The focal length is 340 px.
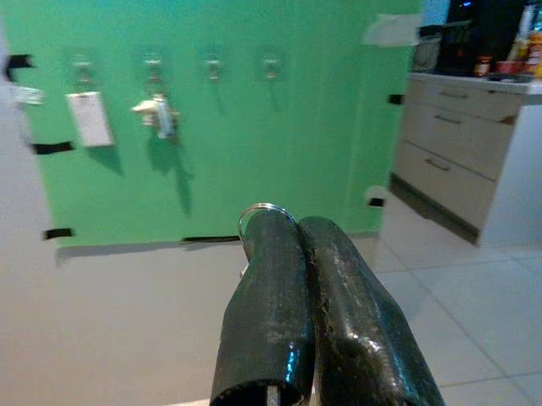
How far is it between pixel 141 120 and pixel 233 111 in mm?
133

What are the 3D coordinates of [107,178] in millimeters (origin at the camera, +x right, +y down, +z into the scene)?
(-250, -30, 532)

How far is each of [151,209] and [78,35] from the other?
10.32 inches

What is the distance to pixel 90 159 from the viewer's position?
0.52 metres

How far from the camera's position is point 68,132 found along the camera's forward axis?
1.627 ft

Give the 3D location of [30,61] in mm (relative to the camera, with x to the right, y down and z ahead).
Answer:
(-315, -180, 456)

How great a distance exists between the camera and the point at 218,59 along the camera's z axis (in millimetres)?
485

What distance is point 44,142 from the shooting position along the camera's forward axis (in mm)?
497

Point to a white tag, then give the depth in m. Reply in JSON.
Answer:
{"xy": [89, 117], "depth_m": 0.484}

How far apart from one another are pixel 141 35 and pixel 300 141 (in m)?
0.27

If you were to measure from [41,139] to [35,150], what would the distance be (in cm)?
2.1

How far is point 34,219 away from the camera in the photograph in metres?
0.55

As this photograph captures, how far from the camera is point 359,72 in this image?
51.9cm

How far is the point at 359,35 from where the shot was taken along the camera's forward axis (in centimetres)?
49.8

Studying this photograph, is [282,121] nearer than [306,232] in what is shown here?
No

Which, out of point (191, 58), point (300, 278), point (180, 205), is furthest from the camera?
point (180, 205)

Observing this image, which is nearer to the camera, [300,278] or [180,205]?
[300,278]

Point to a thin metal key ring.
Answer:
(270, 205)

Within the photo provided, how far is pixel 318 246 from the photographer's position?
7.4cm
